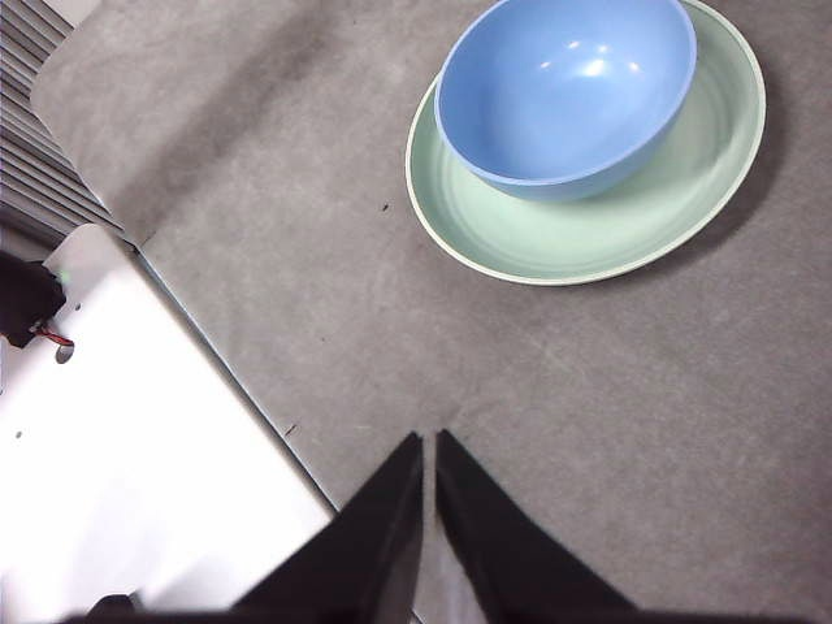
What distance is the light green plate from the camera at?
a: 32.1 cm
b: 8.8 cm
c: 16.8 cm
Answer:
a: 32.1 cm
